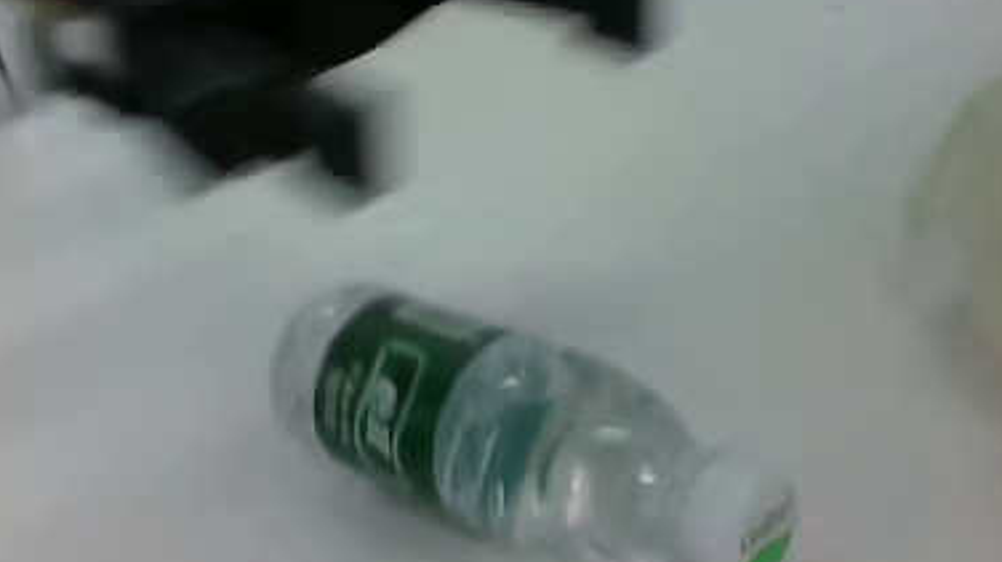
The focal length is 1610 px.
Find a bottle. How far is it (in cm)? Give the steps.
Location: (531, 440)
Edges: (503, 541), (566, 349)
Span in the image = sqrt((566 - 503)^2 + (541 - 349)^2) = 202 px
Actual span: about 5.6 cm
Depth = focal length * actual span / span in the image = 1610 * 5.6 / 202 = 44.6 cm
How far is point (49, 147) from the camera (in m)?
0.829
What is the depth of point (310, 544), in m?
0.506
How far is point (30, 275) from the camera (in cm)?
71.0
